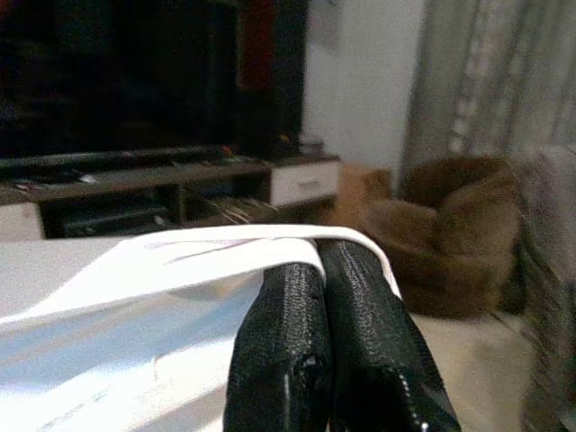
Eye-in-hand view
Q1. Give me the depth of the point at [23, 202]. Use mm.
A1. 1092 mm.

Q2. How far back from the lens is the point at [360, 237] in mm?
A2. 92 mm.

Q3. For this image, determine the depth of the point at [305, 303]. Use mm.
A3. 67 mm.

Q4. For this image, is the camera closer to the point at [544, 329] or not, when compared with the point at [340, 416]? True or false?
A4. False.

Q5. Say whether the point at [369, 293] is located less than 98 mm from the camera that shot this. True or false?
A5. True.

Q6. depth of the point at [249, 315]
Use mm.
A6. 69 mm.

